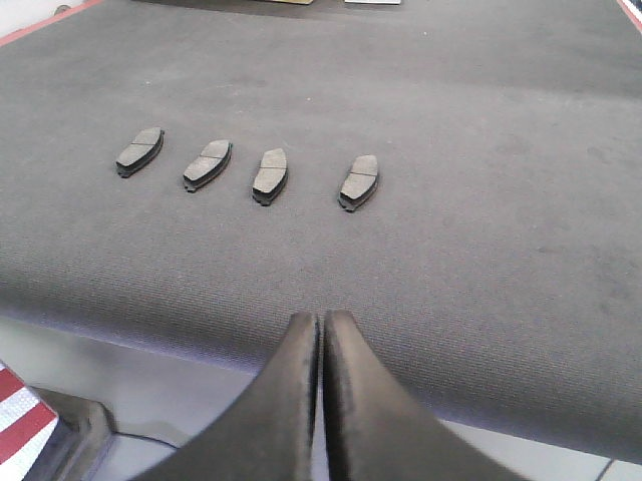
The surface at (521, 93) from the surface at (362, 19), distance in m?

0.474

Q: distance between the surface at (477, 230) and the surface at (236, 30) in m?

0.768

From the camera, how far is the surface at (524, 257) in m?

0.508

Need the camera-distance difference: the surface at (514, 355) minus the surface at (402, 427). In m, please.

0.352

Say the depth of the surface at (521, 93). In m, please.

0.825

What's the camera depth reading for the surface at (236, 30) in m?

1.072

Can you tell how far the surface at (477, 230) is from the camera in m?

0.540

